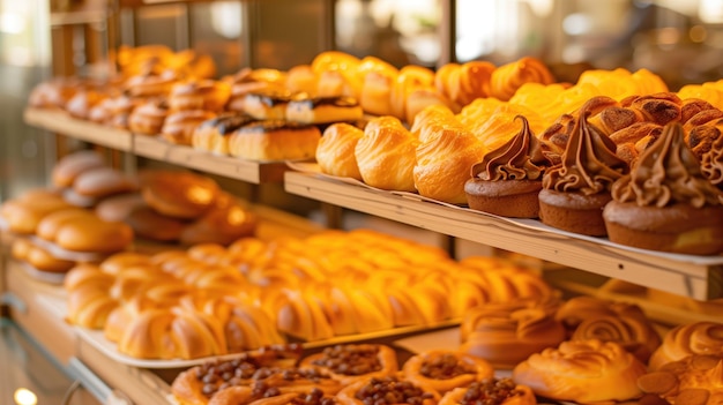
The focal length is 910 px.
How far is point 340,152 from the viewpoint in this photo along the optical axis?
2316mm

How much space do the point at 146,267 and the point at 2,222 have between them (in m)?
1.59

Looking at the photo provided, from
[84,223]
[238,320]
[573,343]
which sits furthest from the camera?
[84,223]

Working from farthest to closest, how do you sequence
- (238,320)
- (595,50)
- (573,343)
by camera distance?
(595,50)
(238,320)
(573,343)

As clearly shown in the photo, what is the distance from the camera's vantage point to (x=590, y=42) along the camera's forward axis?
305 inches

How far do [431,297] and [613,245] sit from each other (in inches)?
61.3

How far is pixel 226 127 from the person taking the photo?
2.81 metres

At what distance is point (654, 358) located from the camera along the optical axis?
2.33 metres

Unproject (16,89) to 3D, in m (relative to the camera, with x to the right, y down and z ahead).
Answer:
(-2.88, -0.95, 7.59)

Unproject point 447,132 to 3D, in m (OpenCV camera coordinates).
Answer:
(0.19, -0.15, 1.99)

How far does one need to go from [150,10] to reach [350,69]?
9.26 feet

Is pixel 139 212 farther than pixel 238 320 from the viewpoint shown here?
Yes

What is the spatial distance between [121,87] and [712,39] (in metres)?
4.73

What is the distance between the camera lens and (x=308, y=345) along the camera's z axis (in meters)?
2.86

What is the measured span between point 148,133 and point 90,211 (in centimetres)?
144

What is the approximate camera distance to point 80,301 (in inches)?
129

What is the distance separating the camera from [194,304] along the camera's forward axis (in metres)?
3.01

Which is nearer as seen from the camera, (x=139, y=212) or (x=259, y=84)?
(x=259, y=84)

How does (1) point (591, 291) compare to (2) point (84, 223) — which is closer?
(1) point (591, 291)

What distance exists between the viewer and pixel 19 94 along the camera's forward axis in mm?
7605

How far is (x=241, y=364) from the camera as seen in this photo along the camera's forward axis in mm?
2559

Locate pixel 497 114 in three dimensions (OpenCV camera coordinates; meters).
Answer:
(0.32, -0.21, 2.13)

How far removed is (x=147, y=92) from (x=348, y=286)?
54.6 inches
